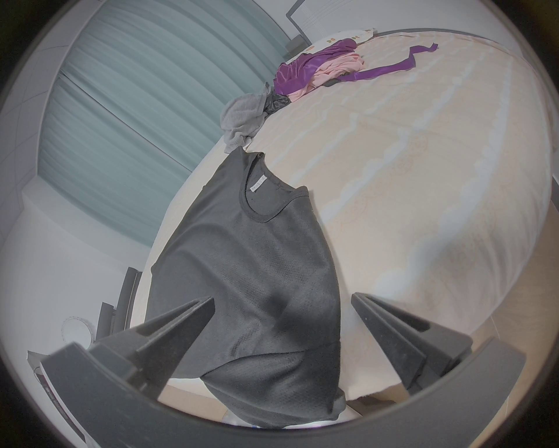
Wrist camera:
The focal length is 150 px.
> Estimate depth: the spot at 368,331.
6.9 cm
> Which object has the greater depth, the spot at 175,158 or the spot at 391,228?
the spot at 175,158
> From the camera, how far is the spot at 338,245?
10.7 cm
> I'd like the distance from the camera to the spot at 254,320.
11.7 cm
